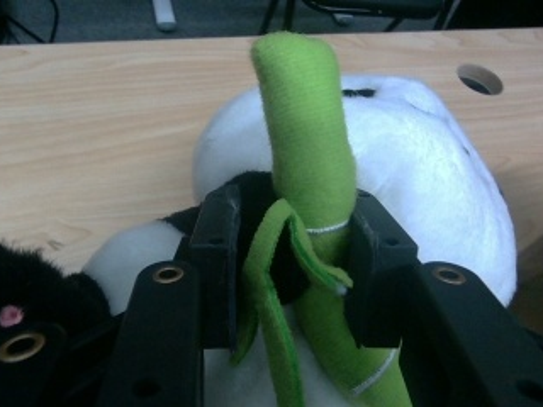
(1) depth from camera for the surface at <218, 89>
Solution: 32.0 cm.
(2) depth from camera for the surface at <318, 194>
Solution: 8.6 cm.
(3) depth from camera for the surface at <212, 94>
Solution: 31.6 cm.
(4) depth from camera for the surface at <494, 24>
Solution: 131.2 cm.
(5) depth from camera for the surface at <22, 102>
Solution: 27.5 cm.
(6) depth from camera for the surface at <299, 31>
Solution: 140.6 cm.
